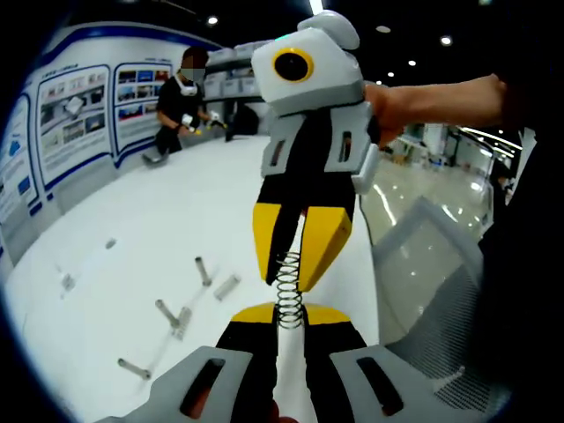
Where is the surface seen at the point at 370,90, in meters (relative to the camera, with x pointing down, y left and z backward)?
(-0.113, -0.077, -0.128)

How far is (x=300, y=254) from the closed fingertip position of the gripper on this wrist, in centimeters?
4.5

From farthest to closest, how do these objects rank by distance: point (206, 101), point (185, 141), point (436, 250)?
point (206, 101), point (185, 141), point (436, 250)

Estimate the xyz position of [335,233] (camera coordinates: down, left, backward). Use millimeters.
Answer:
(8, -25, -90)

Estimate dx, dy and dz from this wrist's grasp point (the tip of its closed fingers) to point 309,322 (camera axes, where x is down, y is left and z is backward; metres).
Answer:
(-0.004, -0.009, 0.032)

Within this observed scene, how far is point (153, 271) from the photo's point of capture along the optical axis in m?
0.278

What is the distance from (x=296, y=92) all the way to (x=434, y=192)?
4158 mm

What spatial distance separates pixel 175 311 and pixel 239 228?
233mm

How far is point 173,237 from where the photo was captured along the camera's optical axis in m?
0.367

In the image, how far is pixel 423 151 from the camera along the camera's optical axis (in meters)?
4.349

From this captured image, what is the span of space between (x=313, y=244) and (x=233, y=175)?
66.9 centimetres

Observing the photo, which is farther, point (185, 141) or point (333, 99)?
point (185, 141)

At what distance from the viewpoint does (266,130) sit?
2218mm

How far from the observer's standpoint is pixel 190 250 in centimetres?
33.9

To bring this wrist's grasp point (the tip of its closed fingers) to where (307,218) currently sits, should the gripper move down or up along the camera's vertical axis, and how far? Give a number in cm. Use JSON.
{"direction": "up", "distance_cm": 5.7}

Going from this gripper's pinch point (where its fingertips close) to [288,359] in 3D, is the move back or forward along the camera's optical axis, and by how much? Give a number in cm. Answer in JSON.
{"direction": "forward", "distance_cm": 6.9}

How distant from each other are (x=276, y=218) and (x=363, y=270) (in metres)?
0.280

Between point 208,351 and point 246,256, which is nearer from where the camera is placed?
point 208,351

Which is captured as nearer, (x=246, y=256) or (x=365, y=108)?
(x=365, y=108)

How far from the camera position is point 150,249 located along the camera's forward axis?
0.323 metres

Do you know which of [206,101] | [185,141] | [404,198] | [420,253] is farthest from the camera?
[404,198]

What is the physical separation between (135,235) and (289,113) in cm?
45.5

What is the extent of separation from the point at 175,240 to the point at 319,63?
0.408 m

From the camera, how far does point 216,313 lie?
23.4cm

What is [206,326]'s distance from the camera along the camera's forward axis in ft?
0.696

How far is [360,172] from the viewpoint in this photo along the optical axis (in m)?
0.097

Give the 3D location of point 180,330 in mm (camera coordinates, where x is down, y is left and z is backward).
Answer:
(161, 149, -198)
